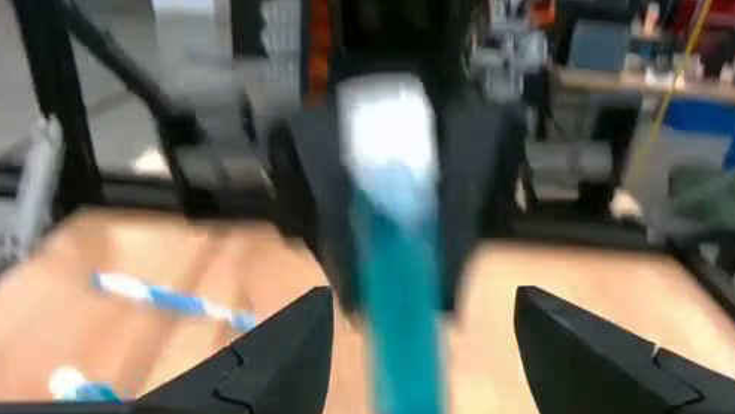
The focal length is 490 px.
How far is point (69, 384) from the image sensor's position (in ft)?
1.116

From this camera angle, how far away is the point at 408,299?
10.9cm

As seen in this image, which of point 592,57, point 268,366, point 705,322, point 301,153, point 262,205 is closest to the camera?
point 268,366

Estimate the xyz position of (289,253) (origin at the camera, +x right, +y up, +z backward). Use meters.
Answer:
(-0.084, -0.050, -0.525)

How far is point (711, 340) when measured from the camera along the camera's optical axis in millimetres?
451

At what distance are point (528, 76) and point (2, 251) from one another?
6.527 feet

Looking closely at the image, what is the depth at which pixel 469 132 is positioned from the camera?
0.542 feet

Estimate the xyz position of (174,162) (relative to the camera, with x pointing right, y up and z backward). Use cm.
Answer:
(-7.5, 1.7, -19.0)

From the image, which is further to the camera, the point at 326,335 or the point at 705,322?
the point at 705,322

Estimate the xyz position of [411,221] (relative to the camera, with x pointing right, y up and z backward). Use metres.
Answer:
(0.010, -0.004, -0.114)

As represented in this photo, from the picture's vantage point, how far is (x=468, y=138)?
6.45 inches

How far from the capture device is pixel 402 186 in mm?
114

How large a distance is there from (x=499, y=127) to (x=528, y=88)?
209.9 centimetres

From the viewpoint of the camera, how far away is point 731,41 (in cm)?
208.2

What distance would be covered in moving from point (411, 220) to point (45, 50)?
1.739 feet

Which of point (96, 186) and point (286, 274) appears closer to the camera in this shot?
point (286, 274)

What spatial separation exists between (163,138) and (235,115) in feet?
0.093

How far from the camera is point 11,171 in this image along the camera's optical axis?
1.967 feet

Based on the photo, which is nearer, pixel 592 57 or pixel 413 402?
pixel 413 402

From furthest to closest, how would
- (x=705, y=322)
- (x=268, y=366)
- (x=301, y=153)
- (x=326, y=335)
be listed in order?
(x=705, y=322)
(x=301, y=153)
(x=326, y=335)
(x=268, y=366)

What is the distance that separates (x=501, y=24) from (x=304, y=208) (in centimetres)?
199.9

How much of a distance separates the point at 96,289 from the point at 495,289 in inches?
15.12

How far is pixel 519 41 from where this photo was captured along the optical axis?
6.455 ft
